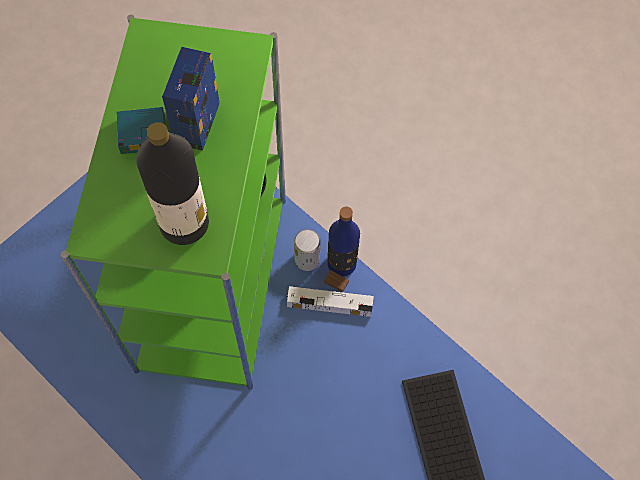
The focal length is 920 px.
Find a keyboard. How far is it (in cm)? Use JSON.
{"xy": [442, 427], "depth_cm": 218.9}
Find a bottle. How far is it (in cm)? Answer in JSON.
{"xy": [173, 185], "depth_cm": 139.9}
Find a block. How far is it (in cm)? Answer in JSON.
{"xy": [336, 281], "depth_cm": 233.4}
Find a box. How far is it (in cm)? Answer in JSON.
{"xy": [136, 127], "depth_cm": 166.3}
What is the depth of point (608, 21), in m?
3.829
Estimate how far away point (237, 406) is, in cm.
221.9
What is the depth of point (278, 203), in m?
2.426
